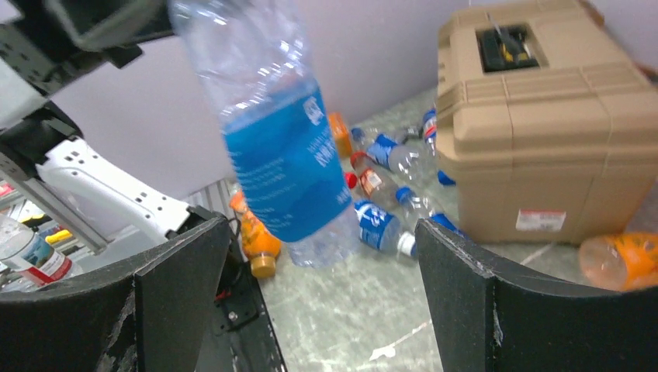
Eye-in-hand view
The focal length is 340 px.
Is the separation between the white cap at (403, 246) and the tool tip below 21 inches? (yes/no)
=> Yes.
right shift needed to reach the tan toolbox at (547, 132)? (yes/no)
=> Yes.
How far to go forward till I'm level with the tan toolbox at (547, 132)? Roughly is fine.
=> 19 centimetres.
